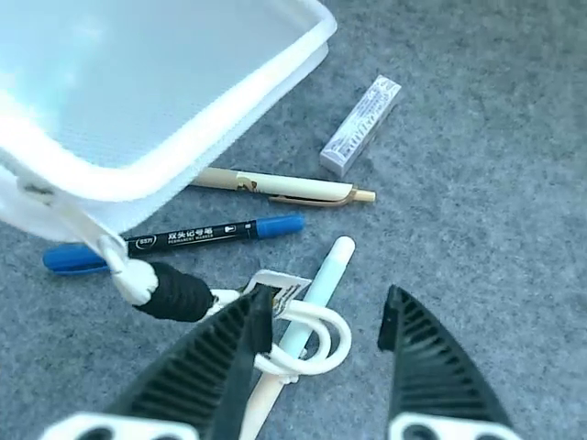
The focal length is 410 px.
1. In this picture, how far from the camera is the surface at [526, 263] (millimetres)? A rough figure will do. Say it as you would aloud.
two hundred twenty-five millimetres
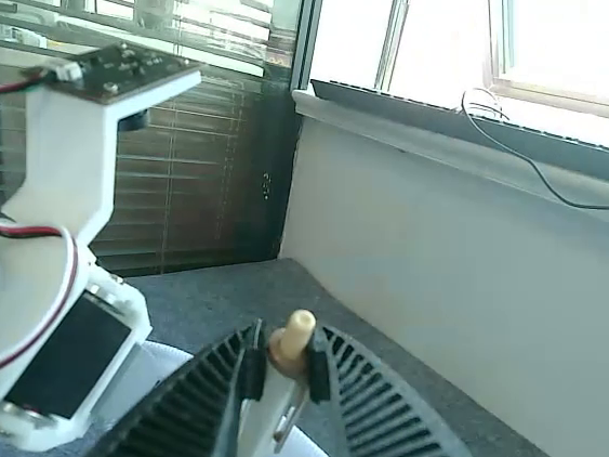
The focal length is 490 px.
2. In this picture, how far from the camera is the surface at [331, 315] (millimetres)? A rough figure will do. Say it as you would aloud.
six hundred sixty-four millimetres
